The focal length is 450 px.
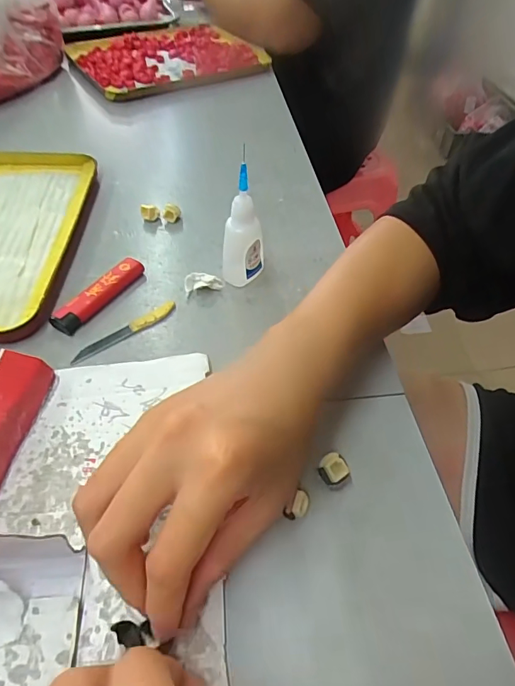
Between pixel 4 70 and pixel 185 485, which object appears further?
pixel 4 70

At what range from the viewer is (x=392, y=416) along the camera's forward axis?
277 mm

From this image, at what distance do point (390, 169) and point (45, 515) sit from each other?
102.3cm

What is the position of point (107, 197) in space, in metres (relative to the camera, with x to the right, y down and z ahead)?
(-0.139, -0.135, 0.420)

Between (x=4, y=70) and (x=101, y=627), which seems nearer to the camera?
(x=101, y=627)

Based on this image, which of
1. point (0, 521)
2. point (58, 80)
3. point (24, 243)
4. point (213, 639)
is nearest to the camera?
point (213, 639)

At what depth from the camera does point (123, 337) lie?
1.012ft

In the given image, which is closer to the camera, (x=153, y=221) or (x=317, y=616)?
(x=317, y=616)

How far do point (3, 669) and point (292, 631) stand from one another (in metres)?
0.120

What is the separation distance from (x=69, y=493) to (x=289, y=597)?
123 mm

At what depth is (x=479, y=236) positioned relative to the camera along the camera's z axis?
0.966 feet

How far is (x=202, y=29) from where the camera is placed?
690 millimetres

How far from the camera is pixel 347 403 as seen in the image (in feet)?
0.917

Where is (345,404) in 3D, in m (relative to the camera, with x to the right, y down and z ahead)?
(0.055, 0.038, 0.279)

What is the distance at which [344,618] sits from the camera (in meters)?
0.202

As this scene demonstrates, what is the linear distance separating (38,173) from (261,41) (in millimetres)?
472

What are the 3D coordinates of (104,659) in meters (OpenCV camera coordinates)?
(-0.064, 0.133, 0.189)

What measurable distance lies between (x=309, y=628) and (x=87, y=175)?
1.339 feet

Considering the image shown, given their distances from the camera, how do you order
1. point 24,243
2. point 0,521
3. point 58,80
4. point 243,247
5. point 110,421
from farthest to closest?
point 58,80 → point 24,243 → point 243,247 → point 110,421 → point 0,521

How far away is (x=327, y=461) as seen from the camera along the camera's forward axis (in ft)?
0.782

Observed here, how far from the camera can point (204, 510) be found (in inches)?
6.53

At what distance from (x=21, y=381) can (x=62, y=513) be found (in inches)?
3.26

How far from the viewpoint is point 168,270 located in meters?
0.356
